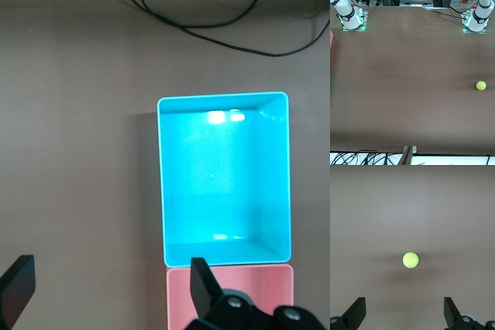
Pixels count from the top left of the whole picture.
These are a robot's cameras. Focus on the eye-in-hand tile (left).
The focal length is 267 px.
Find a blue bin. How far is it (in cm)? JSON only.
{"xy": [222, 178], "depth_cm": 59.2}
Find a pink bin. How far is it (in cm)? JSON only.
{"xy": [261, 284], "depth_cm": 59.9}
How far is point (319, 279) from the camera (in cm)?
59.9
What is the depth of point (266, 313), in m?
0.106
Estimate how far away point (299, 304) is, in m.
0.603
